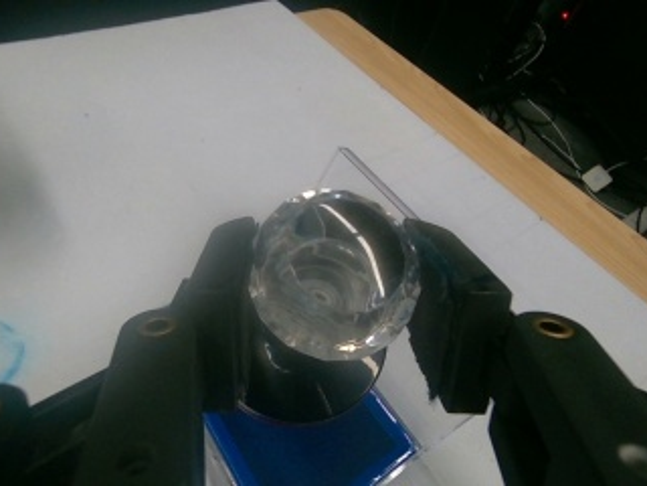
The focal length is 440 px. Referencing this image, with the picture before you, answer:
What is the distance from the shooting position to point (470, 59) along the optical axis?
1478mm

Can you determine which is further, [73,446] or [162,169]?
[162,169]

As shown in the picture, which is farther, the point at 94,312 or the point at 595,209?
the point at 595,209

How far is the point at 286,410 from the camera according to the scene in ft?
0.332

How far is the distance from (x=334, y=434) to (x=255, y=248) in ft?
0.506

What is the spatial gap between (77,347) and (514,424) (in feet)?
0.751

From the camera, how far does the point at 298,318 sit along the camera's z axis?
88 mm

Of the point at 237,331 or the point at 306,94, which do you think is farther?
the point at 306,94

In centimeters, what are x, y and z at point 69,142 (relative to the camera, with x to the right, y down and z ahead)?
(-19.3, -7.6, 32.1)

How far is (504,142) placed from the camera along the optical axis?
0.467 meters

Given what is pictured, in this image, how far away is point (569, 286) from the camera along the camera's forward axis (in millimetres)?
332

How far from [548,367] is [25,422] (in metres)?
0.071

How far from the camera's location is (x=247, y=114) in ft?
1.259

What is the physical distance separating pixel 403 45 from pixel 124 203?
54.28 inches

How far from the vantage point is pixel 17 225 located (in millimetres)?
267

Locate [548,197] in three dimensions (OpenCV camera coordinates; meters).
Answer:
(0.208, -0.042, 0.422)

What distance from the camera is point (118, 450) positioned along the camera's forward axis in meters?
0.048
